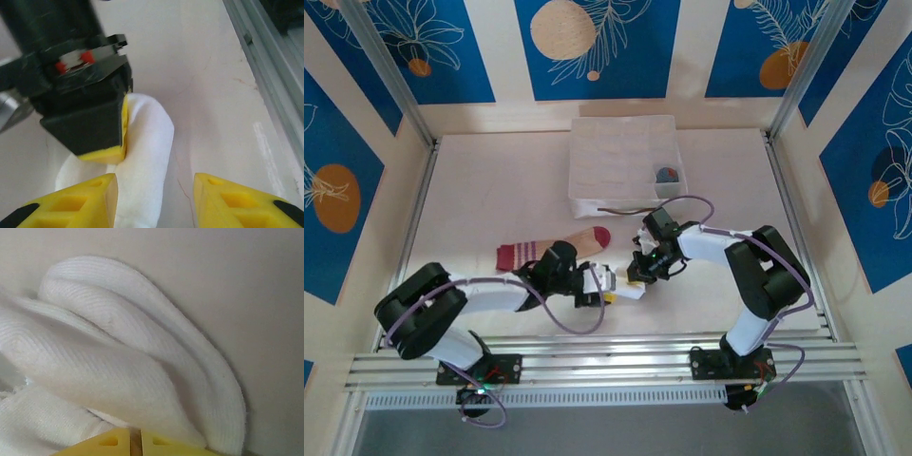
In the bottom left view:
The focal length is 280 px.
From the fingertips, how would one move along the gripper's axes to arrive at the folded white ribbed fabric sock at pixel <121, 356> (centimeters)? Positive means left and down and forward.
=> +0.4, -3.8, -0.8
